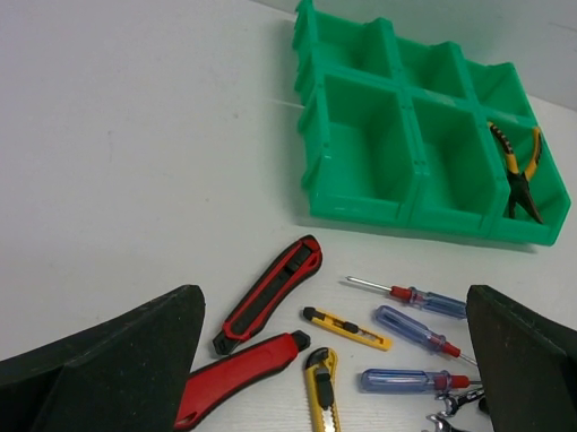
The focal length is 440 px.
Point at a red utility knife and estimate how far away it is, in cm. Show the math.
Pixel: (301, 259)
Edge pixels: (254, 284), (276, 305)
Span in the image = √((276 - 254)² + (305 - 284)²) = 30 px
True span ≈ 2.9 cm
Distance from the camera = focal length · true span / span in the image = 440 · 2.9 / 30 = 42.5 cm
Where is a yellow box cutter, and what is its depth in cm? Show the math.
Pixel: (346, 329)
Edge pixels: (304, 311), (389, 347)
Span in the image = √((389 - 304)² + (347 - 311)²) = 92 px
True span ≈ 9.8 cm
Distance from the camera = focal length · true span / span in the image = 440 · 9.8 / 92 = 46.9 cm
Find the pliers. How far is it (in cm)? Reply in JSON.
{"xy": [520, 195], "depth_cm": 61.5}
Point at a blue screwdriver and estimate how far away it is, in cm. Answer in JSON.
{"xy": [432, 302], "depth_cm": 50.4}
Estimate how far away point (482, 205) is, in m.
0.569
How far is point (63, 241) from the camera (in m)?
0.387
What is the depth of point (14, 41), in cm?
46.5
